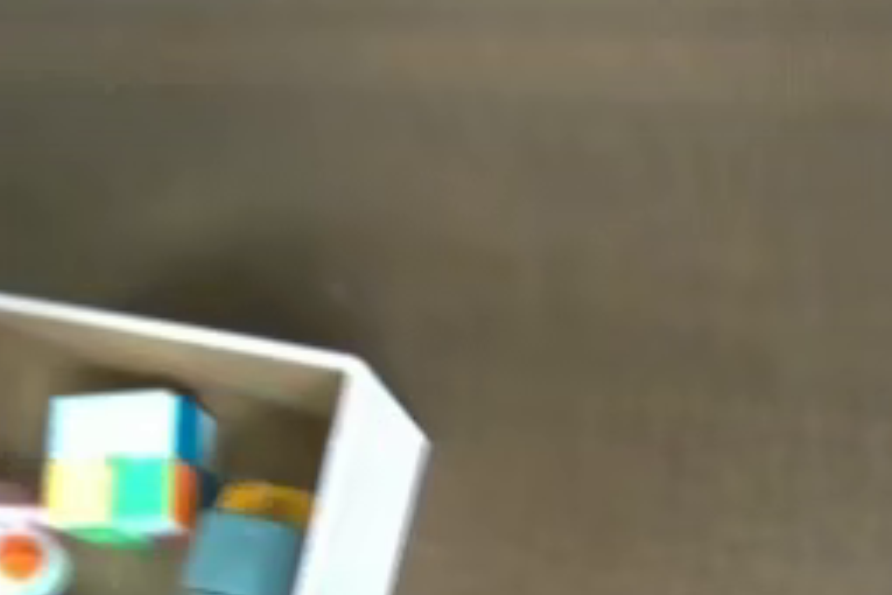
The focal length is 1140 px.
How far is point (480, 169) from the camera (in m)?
0.488
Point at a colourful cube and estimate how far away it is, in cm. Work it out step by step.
Location: (131, 439)
Edge pixels: (47, 467), (208, 467)
Apparent span = 208 - 47 = 161 px
True span ≈ 6.1 cm
Depth = focal length · true span / apparent span = 1140 · 6.1 / 161 = 43.2 cm
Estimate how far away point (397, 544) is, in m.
0.439
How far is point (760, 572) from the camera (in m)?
0.411
